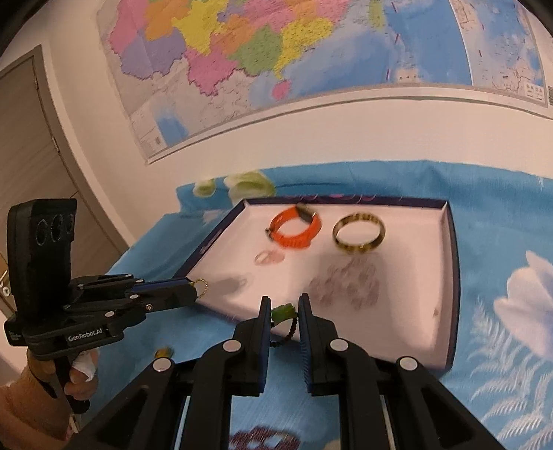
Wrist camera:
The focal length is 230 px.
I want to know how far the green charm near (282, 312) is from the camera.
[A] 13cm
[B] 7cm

A

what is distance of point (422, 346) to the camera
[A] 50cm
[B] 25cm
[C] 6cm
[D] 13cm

D

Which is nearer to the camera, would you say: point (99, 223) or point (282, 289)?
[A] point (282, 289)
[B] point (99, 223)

A

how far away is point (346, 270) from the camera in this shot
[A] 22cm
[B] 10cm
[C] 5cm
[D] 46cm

A

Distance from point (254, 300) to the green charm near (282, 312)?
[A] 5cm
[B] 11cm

B

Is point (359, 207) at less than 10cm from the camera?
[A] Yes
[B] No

B

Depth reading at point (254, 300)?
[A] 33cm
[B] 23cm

B

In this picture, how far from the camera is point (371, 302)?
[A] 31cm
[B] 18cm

B

